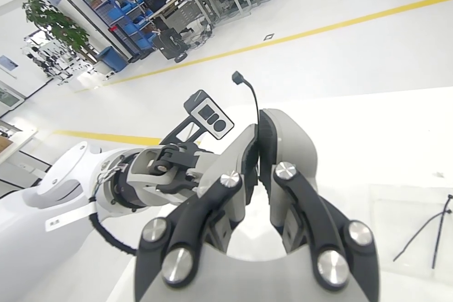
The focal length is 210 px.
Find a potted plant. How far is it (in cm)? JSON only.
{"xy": [53, 22], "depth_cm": 417.7}
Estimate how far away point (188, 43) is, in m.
3.783
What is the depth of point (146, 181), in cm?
17.8
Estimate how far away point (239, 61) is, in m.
2.489
